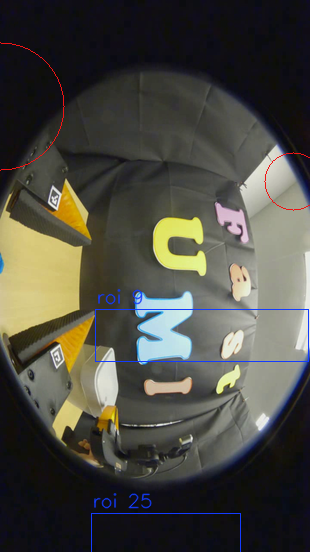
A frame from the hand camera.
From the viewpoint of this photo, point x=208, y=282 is 710mm away.
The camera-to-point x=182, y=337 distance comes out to 672mm.
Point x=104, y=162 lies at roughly 708mm from the camera.
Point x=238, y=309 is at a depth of 704mm.
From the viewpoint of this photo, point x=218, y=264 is 717mm away.
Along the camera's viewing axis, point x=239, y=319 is 701mm out.
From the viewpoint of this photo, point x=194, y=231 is 715mm away.
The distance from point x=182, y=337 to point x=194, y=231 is 591mm.
